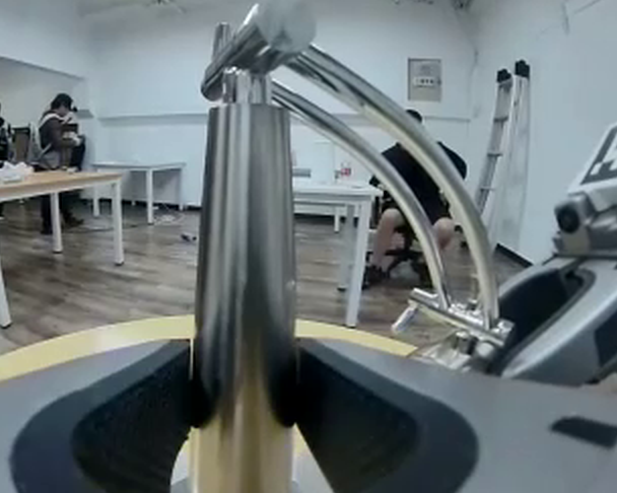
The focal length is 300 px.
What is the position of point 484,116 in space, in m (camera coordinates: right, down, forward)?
(2.155, -1.445, 3.330)

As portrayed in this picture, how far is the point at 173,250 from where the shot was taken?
102.20 inches

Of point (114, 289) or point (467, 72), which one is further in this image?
point (467, 72)

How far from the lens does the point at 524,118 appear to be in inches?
101.65

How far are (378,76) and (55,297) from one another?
13.155ft

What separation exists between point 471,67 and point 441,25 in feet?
2.189

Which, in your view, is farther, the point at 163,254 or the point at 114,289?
the point at 163,254

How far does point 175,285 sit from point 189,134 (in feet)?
8.830

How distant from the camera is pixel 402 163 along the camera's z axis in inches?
87.02

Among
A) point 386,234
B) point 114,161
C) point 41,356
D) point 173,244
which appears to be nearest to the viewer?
point 41,356

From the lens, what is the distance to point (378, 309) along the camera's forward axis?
77.35 inches

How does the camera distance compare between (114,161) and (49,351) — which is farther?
(114,161)

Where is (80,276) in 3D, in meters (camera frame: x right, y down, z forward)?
(-1.590, 0.280, 1.818)

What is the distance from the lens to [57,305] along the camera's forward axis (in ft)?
4.730

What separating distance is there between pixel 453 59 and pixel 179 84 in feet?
12.111

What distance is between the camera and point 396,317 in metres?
1.880

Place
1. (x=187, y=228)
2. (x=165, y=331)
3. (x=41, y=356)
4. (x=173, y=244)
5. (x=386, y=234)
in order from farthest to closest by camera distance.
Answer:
(x=187, y=228) → (x=173, y=244) → (x=386, y=234) → (x=165, y=331) → (x=41, y=356)

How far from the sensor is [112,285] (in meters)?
1.814

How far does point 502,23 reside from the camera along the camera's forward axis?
2622mm

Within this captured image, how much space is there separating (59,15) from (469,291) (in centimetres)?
572.2

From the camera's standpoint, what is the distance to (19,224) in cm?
261.3

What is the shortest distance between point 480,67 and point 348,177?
2.893m

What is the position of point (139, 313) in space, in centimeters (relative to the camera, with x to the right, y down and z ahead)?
(-93.8, 41.4, 158.1)
